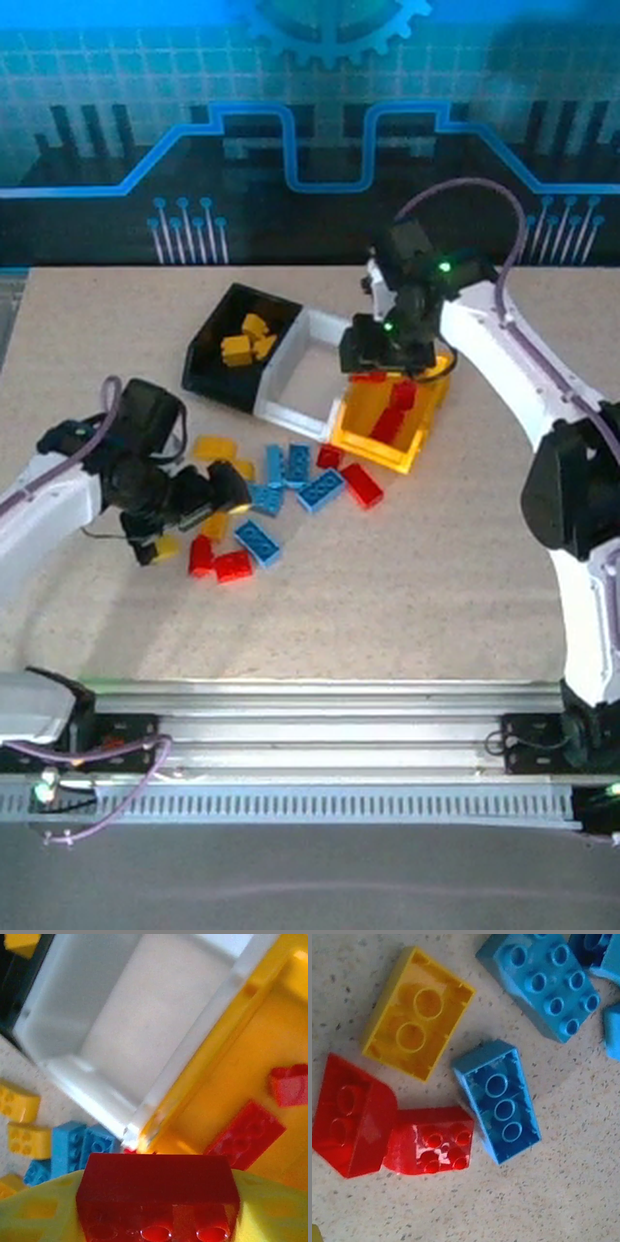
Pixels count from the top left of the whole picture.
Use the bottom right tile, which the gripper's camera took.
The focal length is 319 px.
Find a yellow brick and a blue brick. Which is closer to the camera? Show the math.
Yellow brick: pixel (418, 1013), depth ≈ 13.4 cm
Blue brick: pixel (498, 1101), depth ≈ 17.0 cm
Compare the depths: 13.4 < 17.0
Closer: yellow brick
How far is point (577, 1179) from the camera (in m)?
0.27
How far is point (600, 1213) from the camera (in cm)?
30.2
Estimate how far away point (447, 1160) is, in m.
0.18
